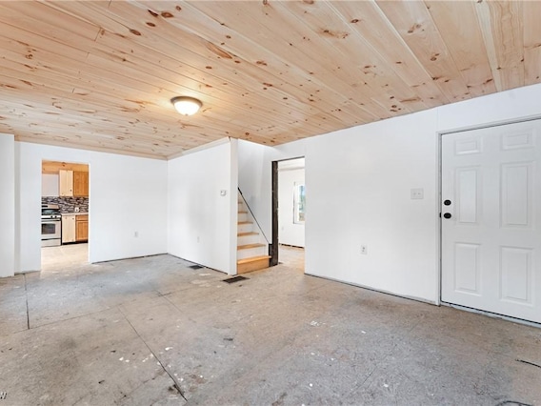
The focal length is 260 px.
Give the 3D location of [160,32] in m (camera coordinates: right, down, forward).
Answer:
(-0.70, -1.08, 1.61)

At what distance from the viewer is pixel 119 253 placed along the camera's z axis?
5233 mm

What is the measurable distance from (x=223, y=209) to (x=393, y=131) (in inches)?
109

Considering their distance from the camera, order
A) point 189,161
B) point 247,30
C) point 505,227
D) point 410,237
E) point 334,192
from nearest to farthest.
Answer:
1. point 247,30
2. point 505,227
3. point 410,237
4. point 334,192
5. point 189,161

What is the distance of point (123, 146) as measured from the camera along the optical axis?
4831mm

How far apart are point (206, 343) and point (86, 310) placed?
5.27ft

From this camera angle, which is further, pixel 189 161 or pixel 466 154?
pixel 189 161

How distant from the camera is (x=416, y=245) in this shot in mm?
3253

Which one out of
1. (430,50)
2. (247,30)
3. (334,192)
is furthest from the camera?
(334,192)

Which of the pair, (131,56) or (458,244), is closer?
(131,56)

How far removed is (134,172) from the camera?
5.49 meters

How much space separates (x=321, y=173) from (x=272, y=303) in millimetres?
2133

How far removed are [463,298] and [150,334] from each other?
3.31 meters

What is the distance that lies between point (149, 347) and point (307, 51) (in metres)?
2.61

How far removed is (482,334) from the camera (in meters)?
2.44

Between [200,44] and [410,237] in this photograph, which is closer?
[200,44]

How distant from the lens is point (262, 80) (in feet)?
7.53

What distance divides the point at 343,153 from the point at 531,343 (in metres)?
2.75

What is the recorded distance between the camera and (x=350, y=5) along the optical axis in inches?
57.6

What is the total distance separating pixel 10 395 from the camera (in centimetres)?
150

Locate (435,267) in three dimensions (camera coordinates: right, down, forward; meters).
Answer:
(1.92, 0.75, 3.12)

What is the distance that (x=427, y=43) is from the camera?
185cm

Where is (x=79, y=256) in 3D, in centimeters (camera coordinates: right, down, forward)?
(-420, 118, 547)
